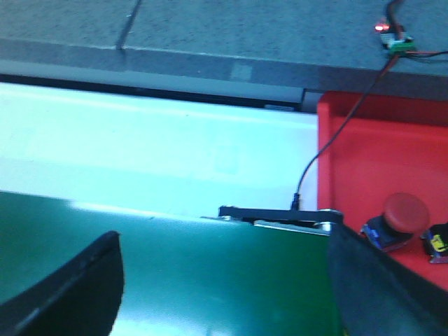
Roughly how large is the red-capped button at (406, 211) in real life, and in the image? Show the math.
Physical span ≈ 3.4 cm
Edge pixels: (405, 232), (408, 194)
Span in pixels = √((408 − 405)² + (232 − 194)²) = 38 px
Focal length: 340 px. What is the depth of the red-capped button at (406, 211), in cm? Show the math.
Depth = focal length × physical span / span in pixels = 340 × 3.4 / 38 = 30.4 cm
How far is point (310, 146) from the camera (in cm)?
43.1
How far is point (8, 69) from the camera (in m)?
0.500
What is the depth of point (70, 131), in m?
0.464
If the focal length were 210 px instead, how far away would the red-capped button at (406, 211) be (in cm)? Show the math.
Depth = focal length × physical span / span in pixels = 210 × 3.4 / 38 = 18.8 cm
